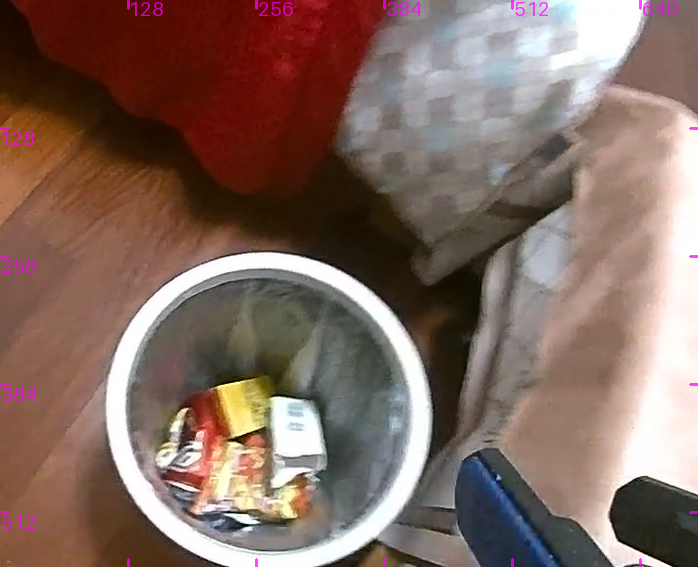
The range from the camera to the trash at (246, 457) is 575 millimetres.
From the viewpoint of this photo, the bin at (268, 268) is 486 millimetres away.
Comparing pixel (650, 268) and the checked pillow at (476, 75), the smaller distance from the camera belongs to pixel (650, 268).
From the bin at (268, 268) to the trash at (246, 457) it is 209 millimetres.
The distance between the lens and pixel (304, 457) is 565 millimetres.
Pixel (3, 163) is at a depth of 728 millimetres.
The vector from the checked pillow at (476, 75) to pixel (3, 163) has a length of 640 millimetres.
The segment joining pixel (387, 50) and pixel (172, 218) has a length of 383 millimetres.
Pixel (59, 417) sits 627 millimetres from the camera.
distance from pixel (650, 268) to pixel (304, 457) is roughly 358 millimetres
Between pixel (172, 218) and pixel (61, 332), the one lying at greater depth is pixel (172, 218).
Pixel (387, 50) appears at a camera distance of 542 millimetres.
